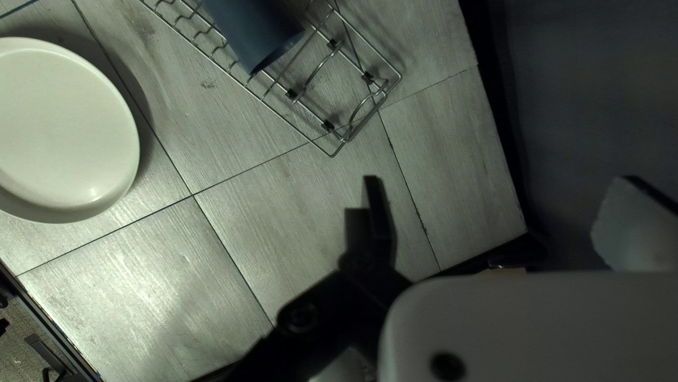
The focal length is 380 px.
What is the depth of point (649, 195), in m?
0.128
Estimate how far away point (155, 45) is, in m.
0.510
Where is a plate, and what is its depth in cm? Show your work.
Position in the image: (69, 135)
Edge pixels: (69, 51), (69, 222)
Size in the image = 222 - 51 = 171 px
True size ≈ 24.1 cm
Distance from the camera = focal length * true size / size in the image = 380 * 24.1 / 171 = 53.6 cm
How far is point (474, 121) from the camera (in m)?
0.592
